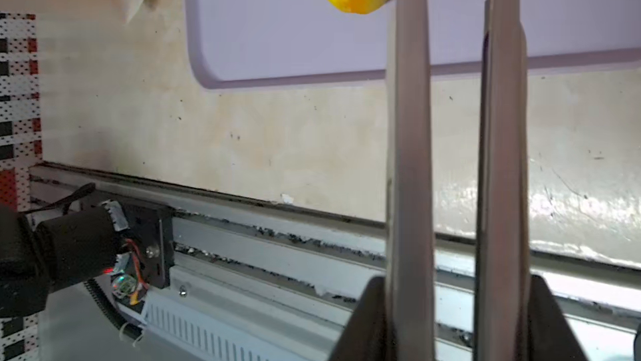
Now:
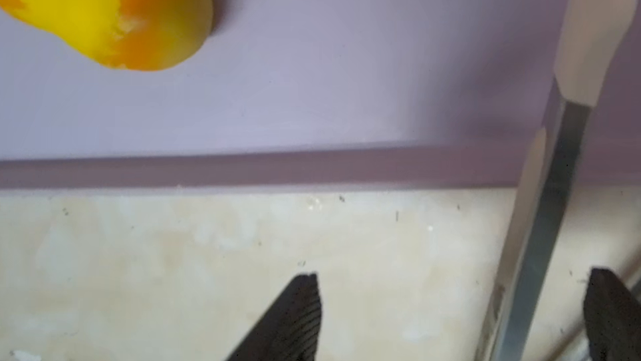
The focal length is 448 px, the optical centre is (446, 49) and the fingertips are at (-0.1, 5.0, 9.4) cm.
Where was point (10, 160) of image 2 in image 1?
[296, 76]
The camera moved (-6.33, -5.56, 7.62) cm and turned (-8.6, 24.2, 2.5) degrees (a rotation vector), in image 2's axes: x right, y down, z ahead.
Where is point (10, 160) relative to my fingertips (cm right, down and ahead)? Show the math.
In image 1: (296, 76)
Lens distortion: small
With the camera's turn undone = (296, 76) rotated by (8.6, -24.2, -2.5) degrees = (32, 19)
Disparity in y = 19 - 160 = -141 px
Pixels from centre = 19 - 49 = -30 px
Depth = (focal length * move down - pixels from centre * move ahead) / disparity = (448 * (-5.56) - (-30) * 7.62) / (-141) = (-2490.88 - (-228.6)) / (-141) = -2262.28 / (-141) = 16.0 cm
Right of the camera ≈ -15.7 cm
Down from the camera ≈ 3.7 cm
From the fingertips = (right, down, depth) - fingertips = (-15.7, 3.7, 16.0) - (-0.1, 5.0, 9.4) = (-15.6, -1.3, 6.6) cm
Would the fingertips close on that exact spot? no
